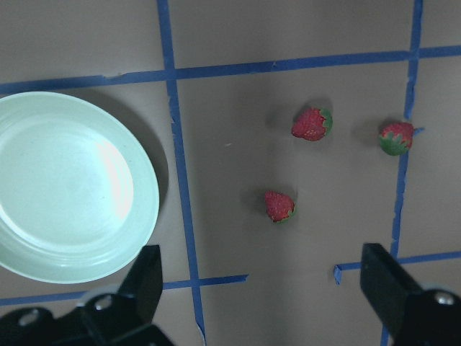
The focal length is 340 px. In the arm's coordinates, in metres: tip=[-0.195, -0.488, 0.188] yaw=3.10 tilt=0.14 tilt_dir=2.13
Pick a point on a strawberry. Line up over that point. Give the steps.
Strawberry: pixel (312, 125)
Where the gripper would land: (236, 149)
Offset right in the image ≈ 0.070 m
Offset up in the image ≈ 0.028 m
Image right, in the arm's axes = (cos(yaw), sin(yaw)) = (cos(3.10), sin(3.10)) = (-0.999, 0.042)
Image up, in the arm's axes = (-sin(yaw), cos(yaw)) = (-0.042, -0.999)
Move = offset right * image right + offset up * image up = 0.070 * (-0.999, 0.042) + 0.028 * (-0.042, -0.999) = (-0.071, -0.025) m
New position = tip + move = (-0.195, -0.488) + (-0.071, -0.025) = (-0.266, -0.513) m
Distance to move = sqrt((-0.071)^2 + (-0.025)^2) = 0.075 m
Lined up to begin with (within 0.02 m)? 0.075 >= 0.02, so no
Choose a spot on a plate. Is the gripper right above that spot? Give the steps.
Plate: pixel (79, 187)
Where the gripper would land: (236, 149)
Offset right in the image ≈ -0.161 m
Offset up in the image ≈ -0.033 m
Image right, in the arm's axes = (cos(yaw), sin(yaw)) = (cos(3.10), sin(3.10)) = (-0.999, 0.042)
Image up, in the arm's axes = (-sin(yaw), cos(yaw)) = (-0.042, -0.999)
Move = offset right * image right + offset up * image up = -0.161 * (-0.999, 0.042) + (-0.033) * (-0.042, -0.999) = (0.162, 0.026) m
New position = tip + move = (-0.195, -0.488) + (0.162, 0.026) = (-0.033, -0.462) m
Distance to move = sqrt(0.162^2 + 0.026^2) = 0.164 m
Lined up (within 0.02 m)? 0.164 >= 0.02, so no
